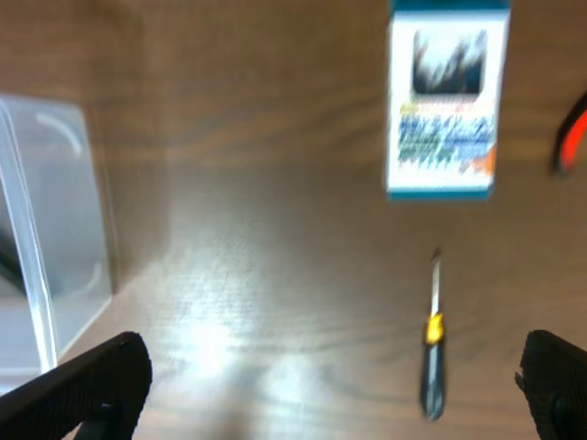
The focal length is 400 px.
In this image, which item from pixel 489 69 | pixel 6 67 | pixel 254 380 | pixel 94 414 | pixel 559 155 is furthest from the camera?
pixel 254 380

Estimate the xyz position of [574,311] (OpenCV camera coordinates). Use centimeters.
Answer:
(24.1, 7.8, 31.8)

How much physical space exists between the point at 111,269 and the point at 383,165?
0.238 meters

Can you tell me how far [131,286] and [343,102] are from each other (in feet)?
0.755

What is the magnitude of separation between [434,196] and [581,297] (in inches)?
6.58

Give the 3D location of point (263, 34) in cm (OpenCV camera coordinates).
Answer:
(-2.1, -13.2, 28.4)

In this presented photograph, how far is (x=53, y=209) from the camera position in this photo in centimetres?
33.3

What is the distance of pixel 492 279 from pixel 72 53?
0.367m

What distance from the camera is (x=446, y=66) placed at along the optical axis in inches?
10.18

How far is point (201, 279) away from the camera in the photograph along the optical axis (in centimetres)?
33.8

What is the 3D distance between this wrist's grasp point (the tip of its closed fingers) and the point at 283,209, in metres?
0.226

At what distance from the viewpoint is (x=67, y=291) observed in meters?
0.348

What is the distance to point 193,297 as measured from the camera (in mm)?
343

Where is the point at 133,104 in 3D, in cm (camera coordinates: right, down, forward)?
(-11.8, -8.6, 30.5)

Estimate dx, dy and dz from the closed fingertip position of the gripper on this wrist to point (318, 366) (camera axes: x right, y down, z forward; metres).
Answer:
(0.015, 0.095, 0.257)

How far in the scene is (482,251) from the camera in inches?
12.28

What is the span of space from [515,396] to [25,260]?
1.295 feet

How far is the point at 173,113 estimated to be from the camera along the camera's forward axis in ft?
0.998

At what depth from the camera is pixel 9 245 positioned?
343 mm

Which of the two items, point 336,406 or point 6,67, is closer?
point 6,67

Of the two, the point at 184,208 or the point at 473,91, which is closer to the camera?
the point at 473,91

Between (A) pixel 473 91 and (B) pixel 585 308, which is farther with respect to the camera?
(B) pixel 585 308

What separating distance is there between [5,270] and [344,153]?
0.289m

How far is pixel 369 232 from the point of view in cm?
31.6

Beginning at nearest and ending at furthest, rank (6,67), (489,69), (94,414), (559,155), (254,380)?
(94,414)
(489,69)
(559,155)
(6,67)
(254,380)

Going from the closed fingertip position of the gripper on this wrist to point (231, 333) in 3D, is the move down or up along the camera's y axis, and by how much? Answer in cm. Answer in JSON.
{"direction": "down", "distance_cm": 6.3}

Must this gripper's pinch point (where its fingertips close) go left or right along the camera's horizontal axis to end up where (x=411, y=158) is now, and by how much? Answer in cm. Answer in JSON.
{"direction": "right", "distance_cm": 7.6}
